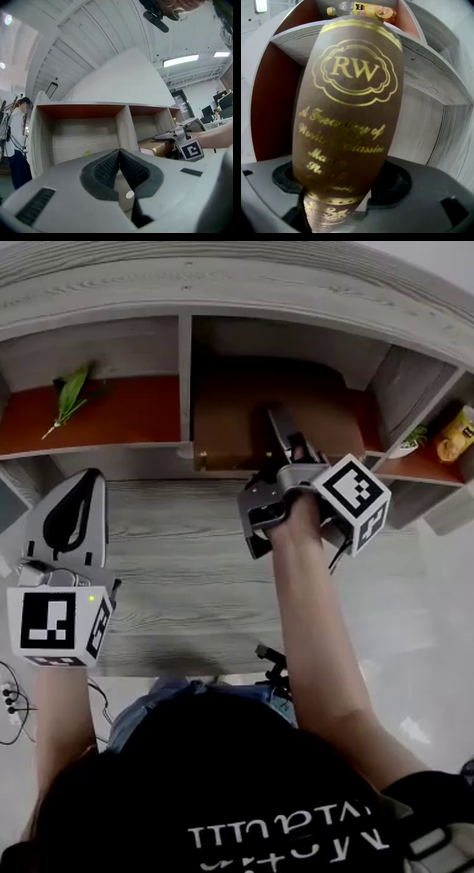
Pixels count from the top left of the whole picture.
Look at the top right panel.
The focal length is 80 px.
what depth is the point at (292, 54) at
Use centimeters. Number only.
11.0
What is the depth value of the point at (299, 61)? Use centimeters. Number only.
14.3
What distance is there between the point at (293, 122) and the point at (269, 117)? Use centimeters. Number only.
8.4
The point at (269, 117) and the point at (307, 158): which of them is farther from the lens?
point at (269, 117)
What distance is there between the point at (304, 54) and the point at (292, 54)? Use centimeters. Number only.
3.2
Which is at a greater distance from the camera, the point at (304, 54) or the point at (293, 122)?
point at (293, 122)
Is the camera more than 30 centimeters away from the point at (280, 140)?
No
